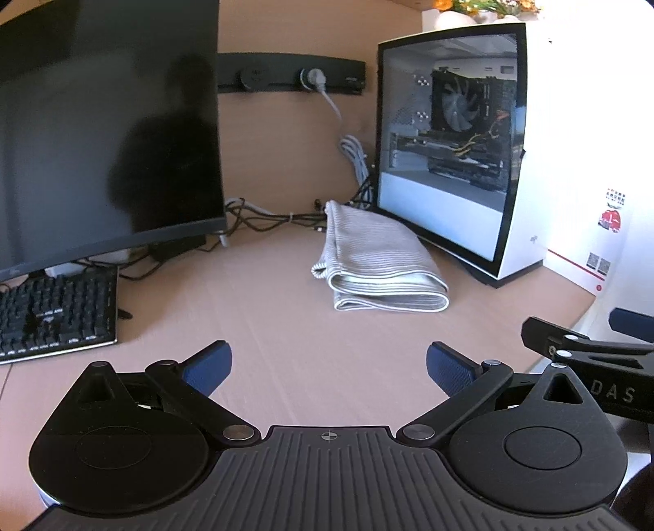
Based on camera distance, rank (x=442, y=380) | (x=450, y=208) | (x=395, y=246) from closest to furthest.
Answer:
(x=442, y=380), (x=395, y=246), (x=450, y=208)

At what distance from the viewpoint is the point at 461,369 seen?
107 millimetres

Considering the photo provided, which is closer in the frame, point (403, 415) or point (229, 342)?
point (403, 415)

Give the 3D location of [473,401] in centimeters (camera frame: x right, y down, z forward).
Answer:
(4.0, 3.5, 7.3)

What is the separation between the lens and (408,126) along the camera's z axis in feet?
1.746

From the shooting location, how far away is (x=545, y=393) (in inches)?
2.67

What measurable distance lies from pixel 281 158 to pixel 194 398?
0.605 meters

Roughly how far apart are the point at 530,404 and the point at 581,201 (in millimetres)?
562

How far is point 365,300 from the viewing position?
371mm

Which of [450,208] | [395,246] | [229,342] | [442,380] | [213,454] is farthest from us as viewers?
[450,208]

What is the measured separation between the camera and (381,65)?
523 mm

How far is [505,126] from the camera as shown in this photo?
13.11 inches

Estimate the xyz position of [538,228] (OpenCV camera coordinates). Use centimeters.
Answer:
(35.5, -7.5, 42.7)

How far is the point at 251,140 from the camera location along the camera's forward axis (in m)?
0.567

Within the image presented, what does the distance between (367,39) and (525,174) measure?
48.1 cm

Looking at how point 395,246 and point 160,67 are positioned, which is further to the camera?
point 395,246

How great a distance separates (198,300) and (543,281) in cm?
58.7

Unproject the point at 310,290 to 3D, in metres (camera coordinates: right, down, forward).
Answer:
(-0.024, 0.024, 0.434)

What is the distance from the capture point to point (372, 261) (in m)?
0.374

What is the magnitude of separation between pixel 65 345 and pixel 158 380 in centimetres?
33.7

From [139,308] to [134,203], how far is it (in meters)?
0.147

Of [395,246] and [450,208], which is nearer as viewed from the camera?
[395,246]

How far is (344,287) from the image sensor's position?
0.360 metres
